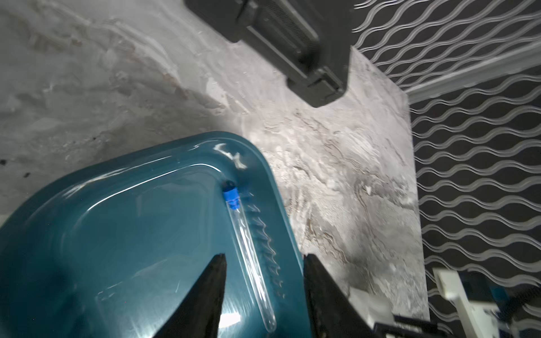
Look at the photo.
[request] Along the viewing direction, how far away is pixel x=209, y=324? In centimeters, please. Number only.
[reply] 7.5
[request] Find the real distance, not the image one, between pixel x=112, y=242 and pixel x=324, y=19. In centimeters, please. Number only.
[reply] 32.9
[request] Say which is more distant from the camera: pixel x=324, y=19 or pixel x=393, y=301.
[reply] pixel x=393, y=301
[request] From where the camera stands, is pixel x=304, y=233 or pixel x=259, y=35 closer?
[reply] pixel x=259, y=35
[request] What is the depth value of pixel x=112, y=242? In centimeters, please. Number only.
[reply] 14.8
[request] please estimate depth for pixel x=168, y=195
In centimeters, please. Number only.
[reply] 17.5
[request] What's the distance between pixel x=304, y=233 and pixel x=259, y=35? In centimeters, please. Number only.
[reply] 24.2
